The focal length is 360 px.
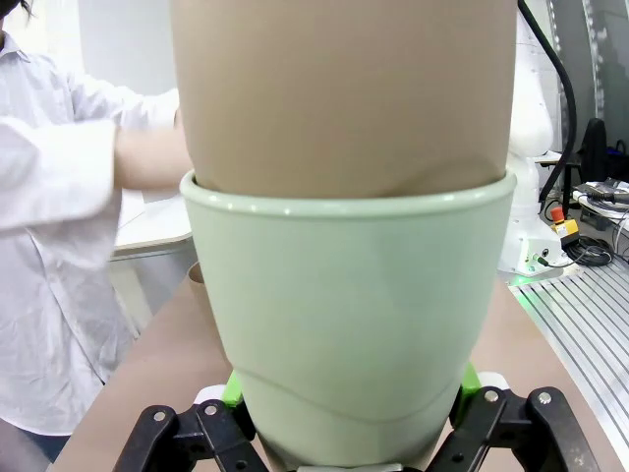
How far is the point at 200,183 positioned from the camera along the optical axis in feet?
0.220

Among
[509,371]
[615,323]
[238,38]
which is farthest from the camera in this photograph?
[615,323]

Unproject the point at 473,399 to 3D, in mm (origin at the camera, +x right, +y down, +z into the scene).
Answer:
(46, 46, 89)

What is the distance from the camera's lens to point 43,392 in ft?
1.437

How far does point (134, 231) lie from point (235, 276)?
50.90 inches

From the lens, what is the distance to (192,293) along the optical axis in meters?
0.649

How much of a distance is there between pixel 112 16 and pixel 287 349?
244.2 cm

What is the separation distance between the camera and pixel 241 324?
0.236 feet

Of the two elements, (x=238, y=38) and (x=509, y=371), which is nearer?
(x=238, y=38)

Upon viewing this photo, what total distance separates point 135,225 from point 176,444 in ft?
4.422

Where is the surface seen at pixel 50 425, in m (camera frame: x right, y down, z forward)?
(-0.466, 0.322, 0.440)

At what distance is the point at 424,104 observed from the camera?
5.0 centimetres

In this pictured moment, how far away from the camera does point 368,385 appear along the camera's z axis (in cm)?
7.0

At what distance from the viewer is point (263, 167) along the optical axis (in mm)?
58

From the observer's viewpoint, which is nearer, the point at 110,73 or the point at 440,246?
the point at 440,246

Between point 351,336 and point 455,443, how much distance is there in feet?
0.136

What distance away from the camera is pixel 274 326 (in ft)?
0.221

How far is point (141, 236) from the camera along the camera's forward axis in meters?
1.119

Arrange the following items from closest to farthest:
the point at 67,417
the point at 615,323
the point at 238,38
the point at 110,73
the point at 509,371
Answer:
the point at 238,38 → the point at 509,371 → the point at 67,417 → the point at 615,323 → the point at 110,73

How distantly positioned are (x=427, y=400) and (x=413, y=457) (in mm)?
28

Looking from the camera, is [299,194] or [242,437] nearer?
[299,194]

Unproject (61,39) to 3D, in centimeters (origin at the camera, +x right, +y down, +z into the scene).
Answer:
(-147.8, -117.7, 144.2)
